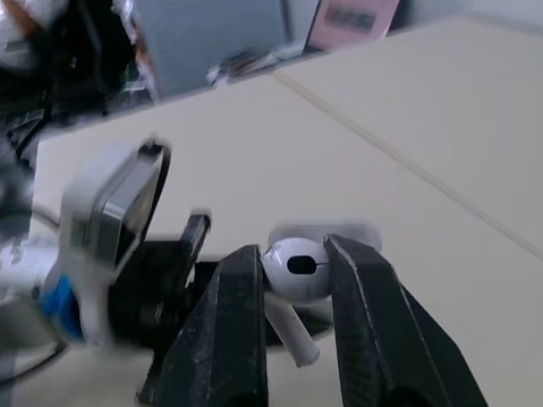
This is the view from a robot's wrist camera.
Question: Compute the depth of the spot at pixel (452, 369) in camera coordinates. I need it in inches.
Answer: 2.5 inches

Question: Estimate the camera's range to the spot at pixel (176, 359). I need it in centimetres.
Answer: 6.5 centimetres

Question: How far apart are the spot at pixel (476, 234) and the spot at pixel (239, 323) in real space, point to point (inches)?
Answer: 13.9 inches

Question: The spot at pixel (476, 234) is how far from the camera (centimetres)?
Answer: 37.3 centimetres

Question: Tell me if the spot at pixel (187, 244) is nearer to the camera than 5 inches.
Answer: no

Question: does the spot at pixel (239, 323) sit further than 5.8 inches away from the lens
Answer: no

